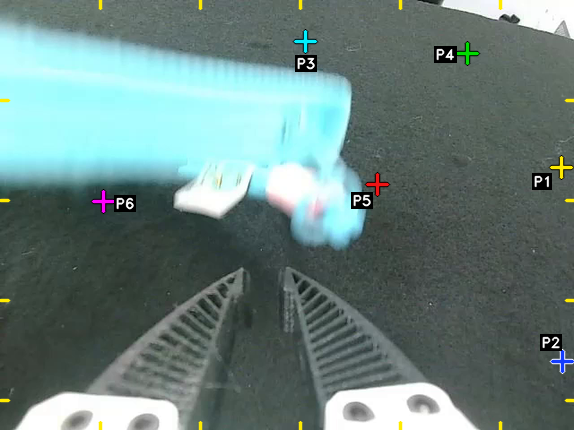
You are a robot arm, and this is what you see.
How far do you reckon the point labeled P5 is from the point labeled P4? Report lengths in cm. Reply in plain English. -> As the crow flies, the point labeled P5 to the point labeled P4 is 15.6 cm.
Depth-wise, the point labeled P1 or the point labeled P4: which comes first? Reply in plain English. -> Of the point labeled P1 and the point labeled P4, nearest the camera position is the point labeled P1.
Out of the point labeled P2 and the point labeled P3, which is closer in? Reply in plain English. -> In this photo, of the point labeled P2 and the point labeled P3, the one closer to the camera is the point labeled P2.
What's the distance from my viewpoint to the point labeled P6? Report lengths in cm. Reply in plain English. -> The point labeled P6 appears at a camera distance of 21.9 cm.
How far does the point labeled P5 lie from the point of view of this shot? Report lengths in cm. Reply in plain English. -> The point labeled P5 is at a depth of 23.7 cm.
